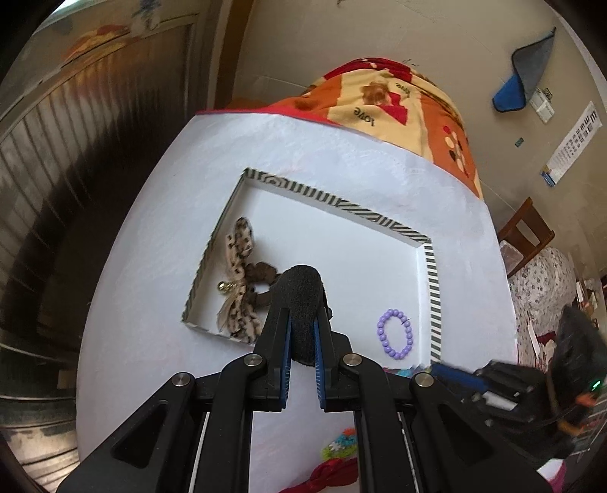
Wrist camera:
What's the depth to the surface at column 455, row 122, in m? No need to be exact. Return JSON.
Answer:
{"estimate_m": 0.52}
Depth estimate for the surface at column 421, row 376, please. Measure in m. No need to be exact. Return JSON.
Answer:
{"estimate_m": 0.07}
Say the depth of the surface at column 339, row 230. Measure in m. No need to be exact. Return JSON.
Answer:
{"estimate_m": 0.35}
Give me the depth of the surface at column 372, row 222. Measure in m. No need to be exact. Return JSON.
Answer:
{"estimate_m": 0.36}
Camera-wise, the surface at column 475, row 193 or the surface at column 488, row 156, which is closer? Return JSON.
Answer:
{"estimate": "surface at column 475, row 193"}
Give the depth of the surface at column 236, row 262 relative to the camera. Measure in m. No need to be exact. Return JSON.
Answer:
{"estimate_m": 0.25}
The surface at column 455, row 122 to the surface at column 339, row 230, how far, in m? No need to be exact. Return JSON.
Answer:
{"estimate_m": 0.58}
